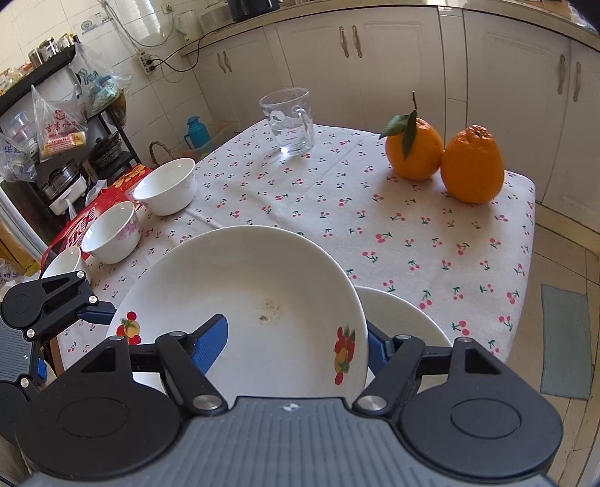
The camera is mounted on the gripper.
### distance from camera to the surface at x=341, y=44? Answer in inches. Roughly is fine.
That's 34 in.

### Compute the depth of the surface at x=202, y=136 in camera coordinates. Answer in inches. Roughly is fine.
It's roughly 62 in from the lens.

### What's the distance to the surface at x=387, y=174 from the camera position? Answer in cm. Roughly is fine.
Close to 35 cm.

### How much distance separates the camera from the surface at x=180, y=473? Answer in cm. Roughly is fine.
3 cm from the camera.

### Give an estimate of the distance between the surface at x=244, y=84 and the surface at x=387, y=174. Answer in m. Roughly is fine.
Best guess: 1.42 m.

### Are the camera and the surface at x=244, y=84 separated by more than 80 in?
no

